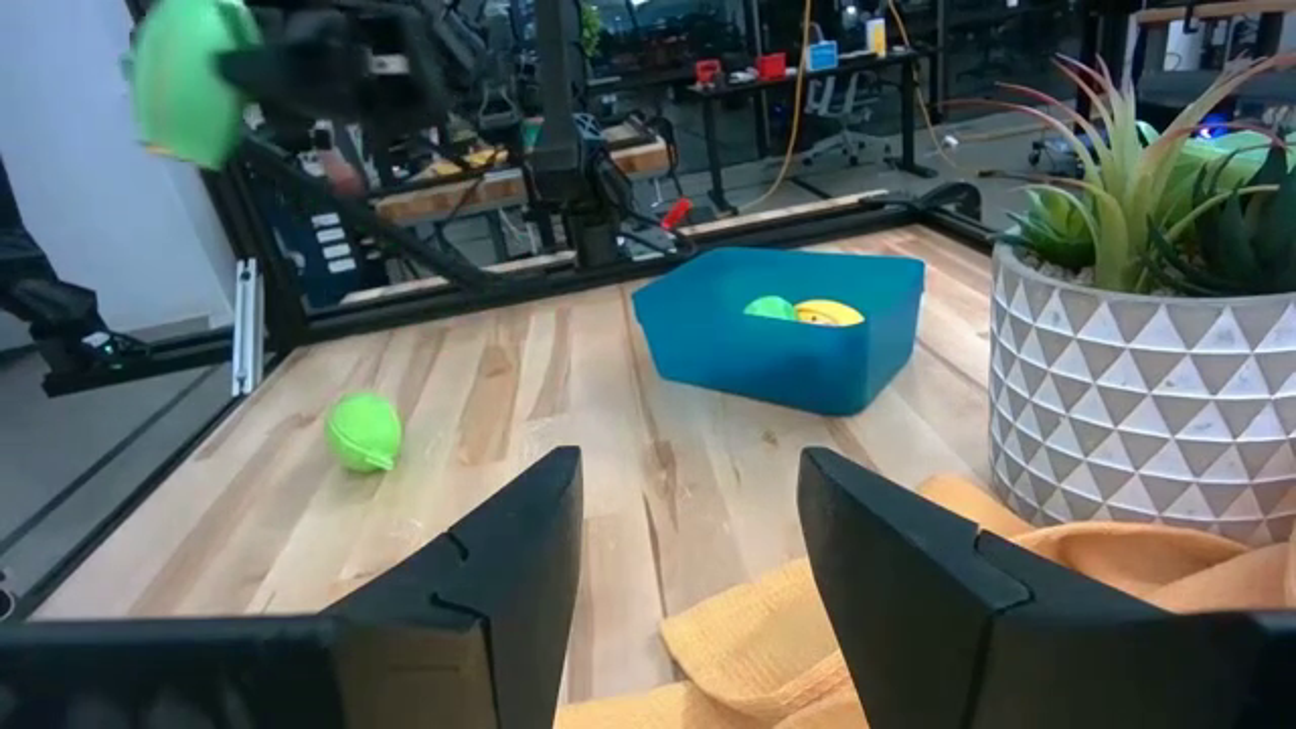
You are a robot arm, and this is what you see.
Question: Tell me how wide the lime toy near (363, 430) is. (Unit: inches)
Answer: around 1.9in

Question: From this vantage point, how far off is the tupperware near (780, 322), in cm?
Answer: around 40.9cm

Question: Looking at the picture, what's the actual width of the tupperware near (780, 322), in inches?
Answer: around 7.7in

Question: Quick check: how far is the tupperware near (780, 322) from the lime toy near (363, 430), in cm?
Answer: around 29.3cm

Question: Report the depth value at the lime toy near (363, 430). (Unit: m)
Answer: around 0.457m

